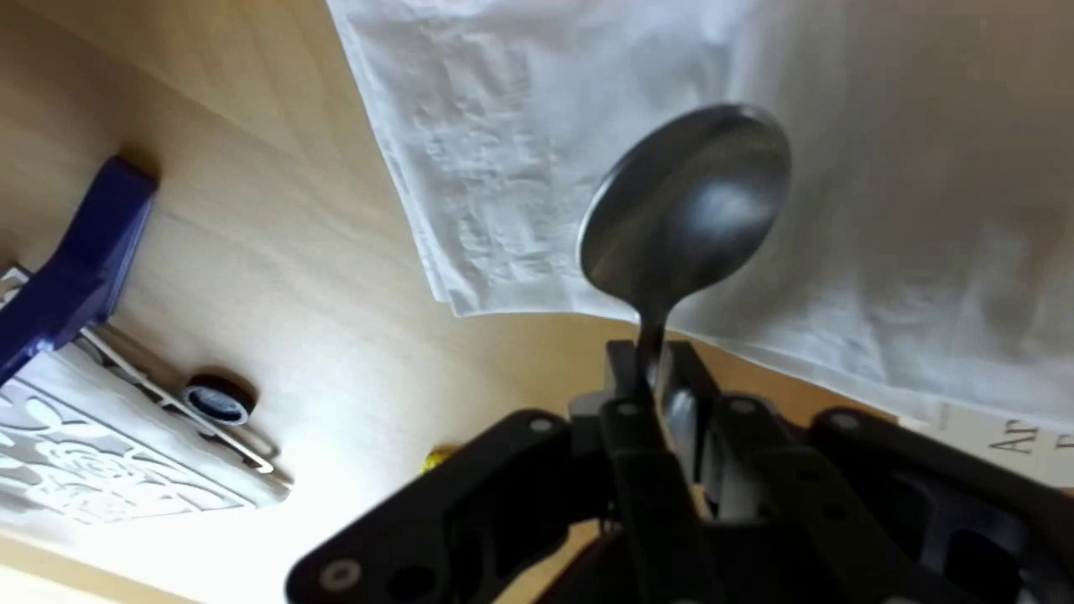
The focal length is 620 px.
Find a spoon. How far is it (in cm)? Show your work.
Position in the image: (691, 194)
Opposite edges: (615, 297), (760, 110)
Apparent size = sqrt((760 - 615)^2 + (297 - 110)^2) = 237 px
Physical size: about 5.4 cm
Depth = focal length * physical size / apparent size = 620 * 5.4 / 237 = 14.1 cm
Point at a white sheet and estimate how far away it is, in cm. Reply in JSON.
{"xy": [896, 300], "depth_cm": 18.3}
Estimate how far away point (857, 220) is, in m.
0.168
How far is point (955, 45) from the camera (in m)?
0.131
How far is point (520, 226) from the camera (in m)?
0.189
